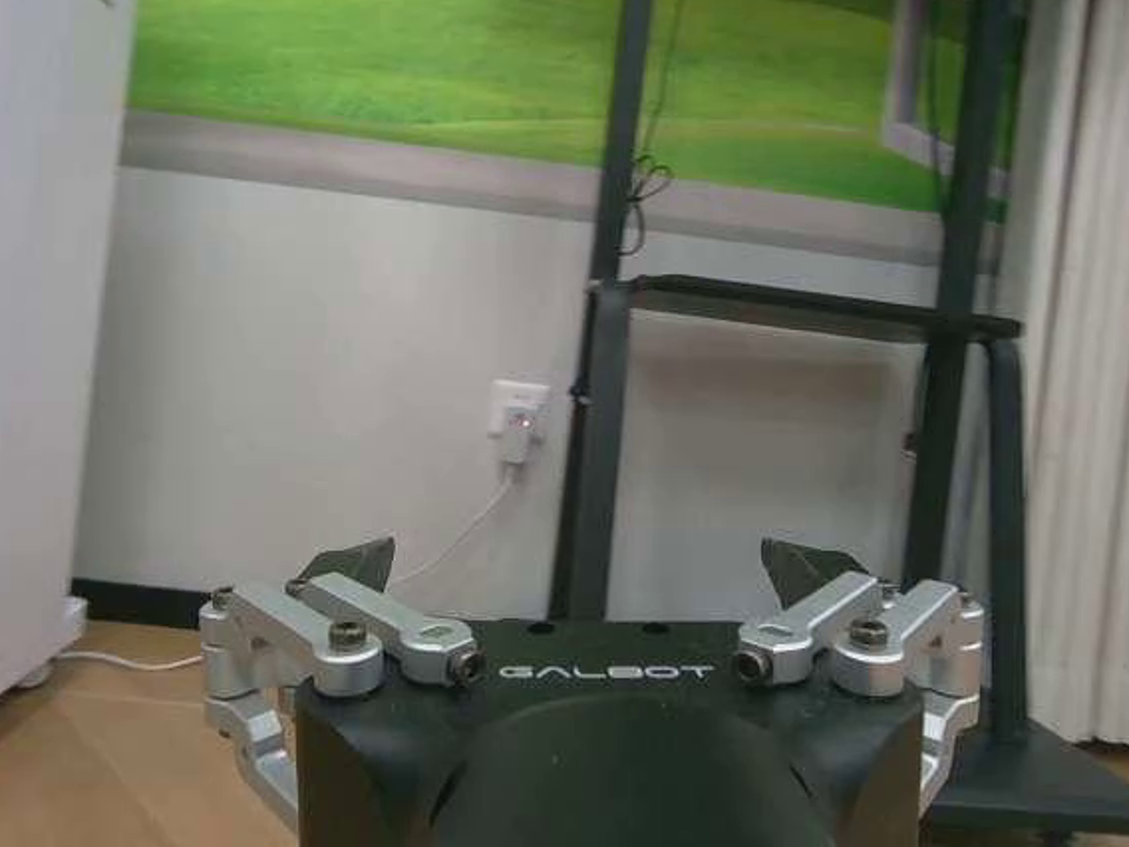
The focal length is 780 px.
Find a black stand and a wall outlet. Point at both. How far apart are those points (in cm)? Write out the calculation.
Black stand: at (1016, 776), depth ~ 86.6 cm
Wall outlet: at (507, 394), depth ~ 119.1 cm
Gap across the image ~ 71.6 cm
Depth gap = 119.1 - 86.6 = 32.5 cm
Distance = sqrt(gap across the image**2 + depth gap**2) = sqrt(71.6**2 + 32.5**2) = 78.6 cm
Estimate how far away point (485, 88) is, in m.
1.18
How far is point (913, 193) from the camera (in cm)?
122.1
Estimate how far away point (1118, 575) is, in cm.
111.3
